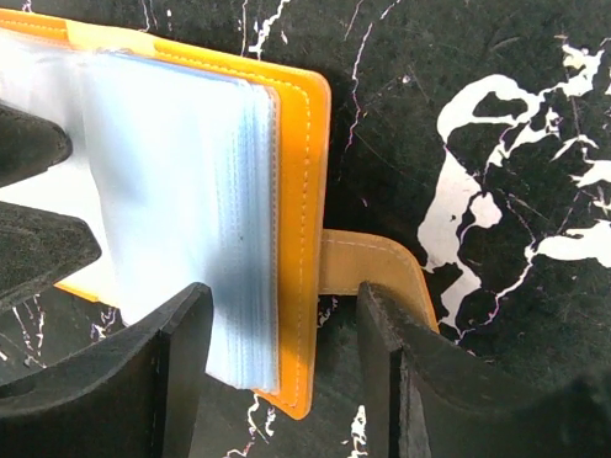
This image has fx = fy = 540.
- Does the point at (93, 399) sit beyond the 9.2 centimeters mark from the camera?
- No.
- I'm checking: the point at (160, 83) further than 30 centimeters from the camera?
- No.
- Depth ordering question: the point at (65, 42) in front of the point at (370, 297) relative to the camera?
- No.
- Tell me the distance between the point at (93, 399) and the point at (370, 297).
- About 7.3 centimeters.
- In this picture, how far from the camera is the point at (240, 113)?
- About 12.7 centimeters.
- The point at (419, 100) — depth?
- About 12.4 centimeters.
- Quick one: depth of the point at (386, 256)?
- About 14.0 centimeters.
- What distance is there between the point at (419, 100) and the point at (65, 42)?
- About 11.1 centimeters.
